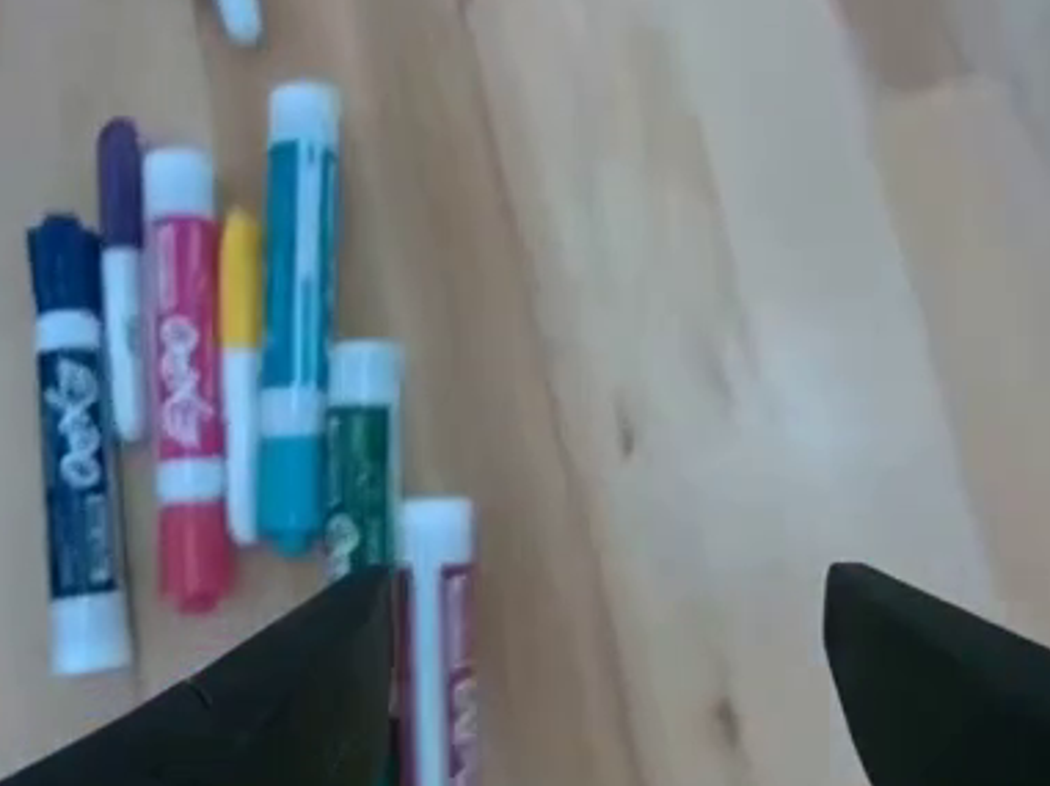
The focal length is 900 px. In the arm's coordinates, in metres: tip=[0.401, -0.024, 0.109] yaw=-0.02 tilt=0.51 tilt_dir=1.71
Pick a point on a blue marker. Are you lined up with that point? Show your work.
Blue marker: at (304, 103)
Going straight down, the gripper lands at: (605, 580)
Offset right in the picture ≈ -0.077 m
Offset up in the picture ≈ 0.122 m
Picture right, in the arm's axes = (cos(yaw), sin(yaw)) = (cos(-0.02), sin(-0.02)) = (1.000, -0.020)
Picture up, in the arm's axes = (-sin(yaw), cos(yaw)) = (0.020, 1.000)
Move = offset right * picture right + offset up * picture up = -0.077 * (1.000, -0.020) + 0.122 * (0.020, 1.000) = (-0.075, 0.124) m
Goal = tip + move = (0.401, -0.024) + (-0.075, 0.124) = (0.326, 0.100) m
Distance to move = sqrt((-0.075)^2 + 0.124^2) = 0.145 m
Lined up (within 0.02 m)? 0.145 >= 0.02, so no
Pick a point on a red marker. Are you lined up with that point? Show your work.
Red marker: at (175, 169)
Going straight down, the gripper lands at: (605, 580)
Offset right in the picture ≈ -0.111 m
Offset up in the picture ≈ 0.106 m
Picture right, in the arm's axes = (cos(yaw), sin(yaw)) = (cos(-0.02), sin(-0.02)) = (1.000, -0.020)
Picture up, in the arm's axes = (-sin(yaw), cos(yaw)) = (0.020, 1.000)
Move = offset right * picture right + offset up * picture up = -0.111 * (1.000, -0.020) + 0.106 * (0.020, 1.000) = (-0.109, 0.108) m
Goal = tip + move = (0.401, -0.024) + (-0.109, 0.108) = (0.292, 0.084) m
Distance to move = sqrt((-0.109)^2 + 0.108^2) = 0.153 m
Lined up (within 0.02 m)? 0.153 >= 0.02, so no
